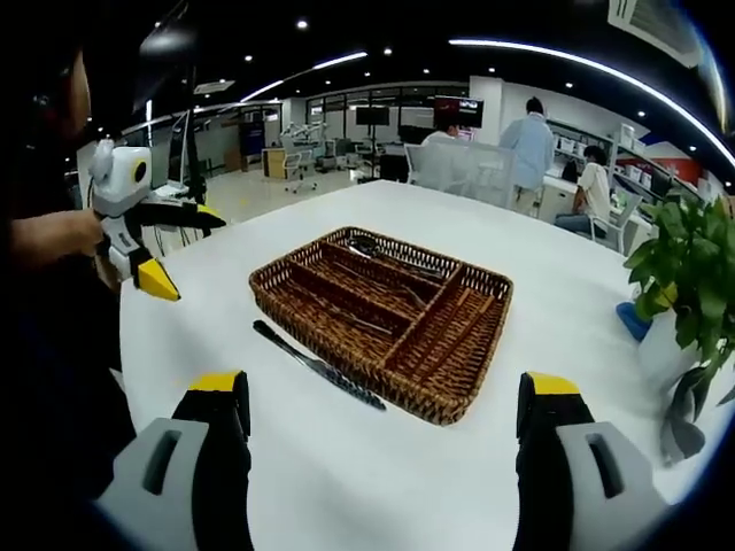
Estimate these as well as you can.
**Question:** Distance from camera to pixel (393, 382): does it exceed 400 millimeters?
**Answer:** Nope

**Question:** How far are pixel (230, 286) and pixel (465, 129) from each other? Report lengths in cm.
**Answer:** roughly 296.7 centimeters

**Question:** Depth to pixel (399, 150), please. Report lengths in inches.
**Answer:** I'd say 162.5 inches.

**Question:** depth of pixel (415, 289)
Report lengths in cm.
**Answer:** Roughly 36.9 centimeters.

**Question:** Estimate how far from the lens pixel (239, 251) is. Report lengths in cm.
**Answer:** I'd estimate 50.8 centimeters.

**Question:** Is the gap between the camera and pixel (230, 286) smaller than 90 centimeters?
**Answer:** Yep

